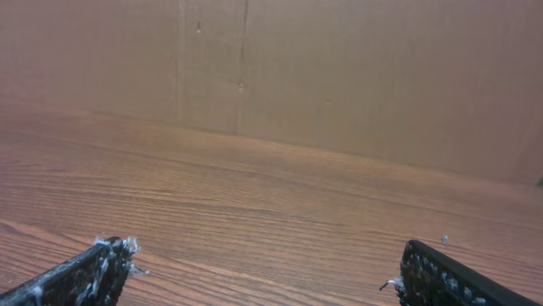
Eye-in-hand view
If I drew a straight line from the spot at pixel (296, 17) to the brown wall seen at (339, 77), how long would it be? Tell me briefly.
About 5.8 inches apart.
How far away does the spot at pixel (296, 17) sit from the point where this was shot? Tell me briefly.
Approximately 21.0 inches.
Tell me if the brown wall seen at (339, 77) is beyond 30 inches from the camera. Return a boolean.
False
Of the spot at pixel (175, 164) and the spot at pixel (156, 135), which sits deeper in the scene? Tell me briefly.
The spot at pixel (156, 135) sits farther back.
Give me the direct distance from the spot at pixel (156, 135) to the spot at pixel (175, 164). Tell me briefly.
That's roughly 5.6 inches.
Work out how far the spot at pixel (207, 31) is from the camera's viewpoint. Tell me briefly.
22.5 inches.
